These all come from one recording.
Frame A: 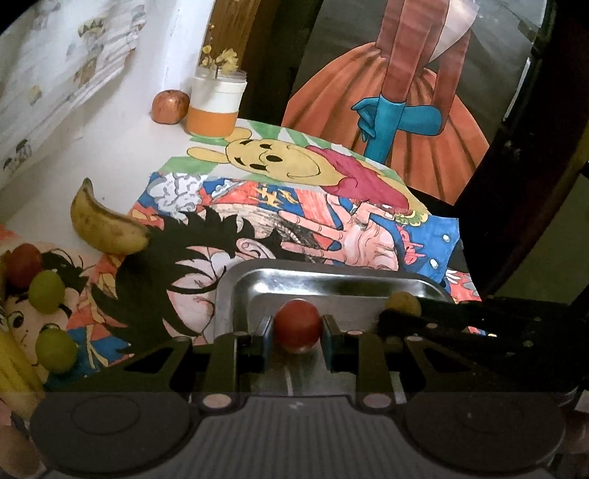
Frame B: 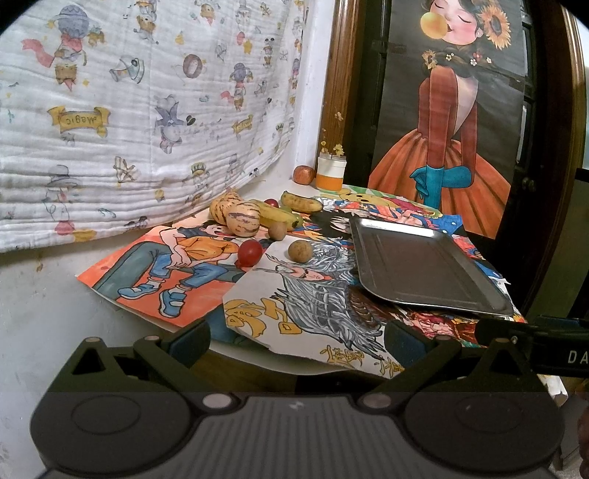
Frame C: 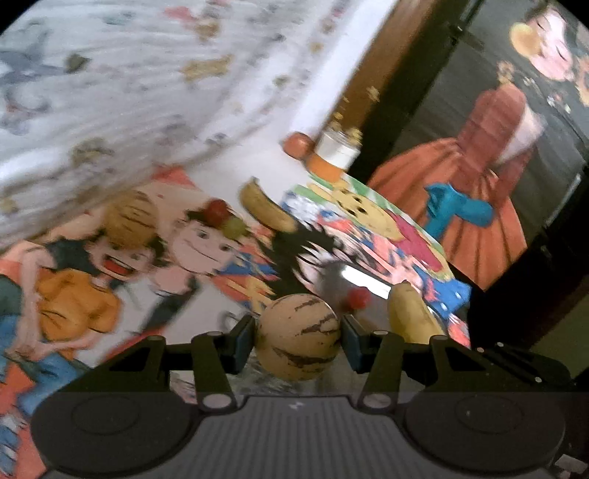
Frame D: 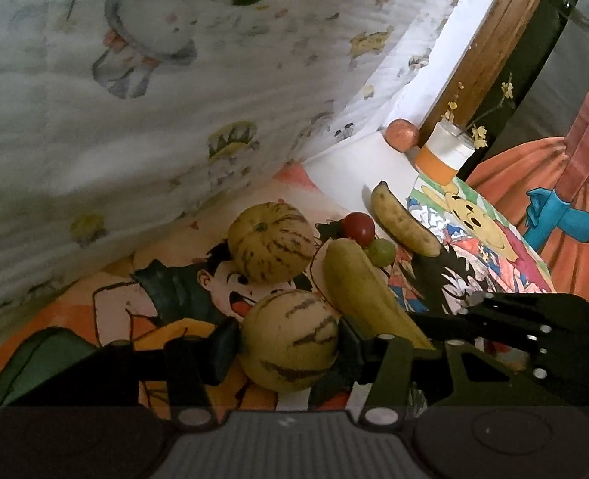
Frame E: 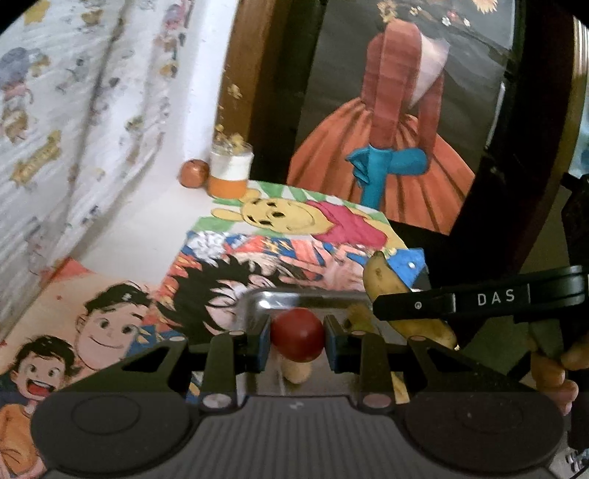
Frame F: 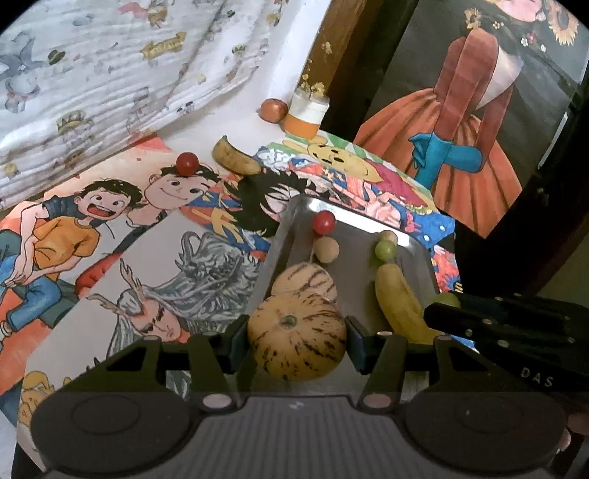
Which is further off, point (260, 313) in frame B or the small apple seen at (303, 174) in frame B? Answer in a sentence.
When point (260, 313) in frame B and the small apple seen at (303, 174) in frame B are compared by camera distance, the farther is the small apple seen at (303, 174) in frame B.
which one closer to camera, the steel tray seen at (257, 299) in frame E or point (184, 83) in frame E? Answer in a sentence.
Between the steel tray seen at (257, 299) in frame E and point (184, 83) in frame E, the one that comes first in depth is the steel tray seen at (257, 299) in frame E.
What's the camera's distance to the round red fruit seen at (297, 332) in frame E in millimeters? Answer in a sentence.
Seen from the camera, the round red fruit seen at (297, 332) in frame E lies at a depth of 130 mm.
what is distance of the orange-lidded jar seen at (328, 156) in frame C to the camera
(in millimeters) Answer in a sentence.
Looking through the camera, the orange-lidded jar seen at (328, 156) in frame C is about 532 mm away.
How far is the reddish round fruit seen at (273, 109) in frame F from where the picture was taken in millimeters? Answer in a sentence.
The z-distance from the camera to the reddish round fruit seen at (273, 109) in frame F is 568 mm.
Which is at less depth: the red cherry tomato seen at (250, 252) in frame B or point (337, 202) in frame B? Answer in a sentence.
Between the red cherry tomato seen at (250, 252) in frame B and point (337, 202) in frame B, the one closer to the camera is the red cherry tomato seen at (250, 252) in frame B.
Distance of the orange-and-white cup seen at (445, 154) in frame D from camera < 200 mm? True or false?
false
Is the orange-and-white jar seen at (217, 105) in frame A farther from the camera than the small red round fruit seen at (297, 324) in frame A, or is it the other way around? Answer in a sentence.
In terms of distance to the camera, between the orange-and-white jar seen at (217, 105) in frame A and the small red round fruit seen at (297, 324) in frame A the larger belongs to the orange-and-white jar.
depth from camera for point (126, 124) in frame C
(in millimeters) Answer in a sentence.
The depth of point (126, 124) in frame C is 176 mm.
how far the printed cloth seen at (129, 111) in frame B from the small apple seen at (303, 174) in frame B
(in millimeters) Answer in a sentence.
distance from the printed cloth seen at (129, 111) in frame B to the small apple seen at (303, 174) in frame B is roughly 612 mm
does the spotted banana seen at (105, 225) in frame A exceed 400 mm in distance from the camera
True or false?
false
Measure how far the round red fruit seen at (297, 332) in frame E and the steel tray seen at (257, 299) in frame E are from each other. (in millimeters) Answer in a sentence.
The direct distance between the round red fruit seen at (297, 332) in frame E and the steel tray seen at (257, 299) in frame E works out to 172 mm.
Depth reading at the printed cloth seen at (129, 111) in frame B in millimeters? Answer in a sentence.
The printed cloth seen at (129, 111) in frame B lies at roughly 220 mm from the camera.
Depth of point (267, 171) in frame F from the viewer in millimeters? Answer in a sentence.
From where the picture was taken, point (267, 171) in frame F is about 404 mm away.
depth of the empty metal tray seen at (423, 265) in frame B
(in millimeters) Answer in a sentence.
The empty metal tray seen at (423, 265) in frame B lies at roughly 371 mm from the camera.
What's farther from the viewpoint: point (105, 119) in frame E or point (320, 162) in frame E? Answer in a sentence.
Depth comparison of point (105, 119) in frame E and point (320, 162) in frame E: the farther is point (320, 162) in frame E.
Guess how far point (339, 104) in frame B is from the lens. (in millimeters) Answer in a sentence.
The estimated depth of point (339, 104) in frame B from the camera is 750 mm.
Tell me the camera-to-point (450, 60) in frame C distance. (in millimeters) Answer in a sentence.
The depth of point (450, 60) in frame C is 556 mm.
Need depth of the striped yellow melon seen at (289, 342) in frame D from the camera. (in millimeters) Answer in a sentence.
Seen from the camera, the striped yellow melon seen at (289, 342) in frame D lies at a depth of 129 mm.
